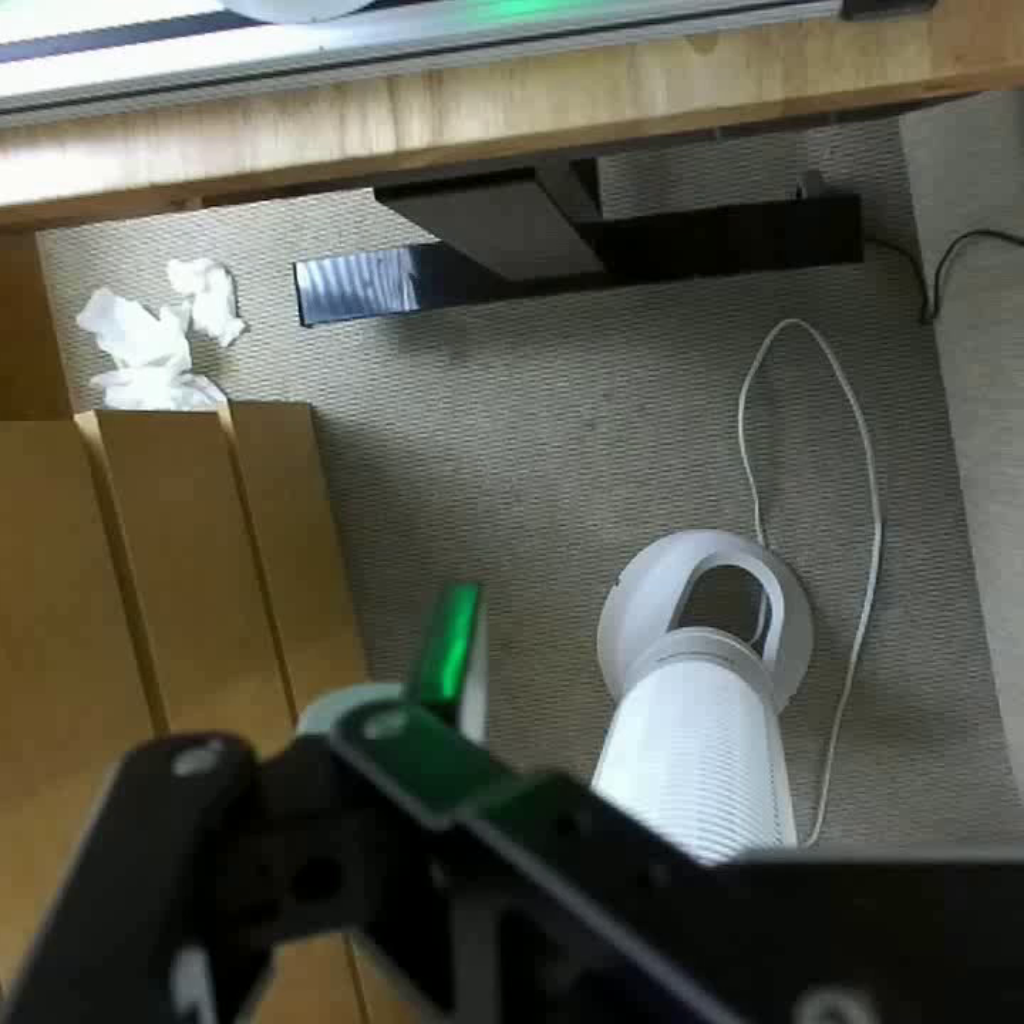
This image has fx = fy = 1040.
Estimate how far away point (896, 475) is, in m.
1.20
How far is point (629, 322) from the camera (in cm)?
122.8
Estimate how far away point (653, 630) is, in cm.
111.7
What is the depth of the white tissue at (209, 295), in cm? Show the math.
Real span ≈ 11.2 cm
Endpoints: (189, 261), (234, 338)
Span in pixels = √((234 - 189)² + (338 - 261)²) = 89 px
Depth = focal length × real span / span in pixels = 1040 × 11.2 / 89 = 130.9 cm
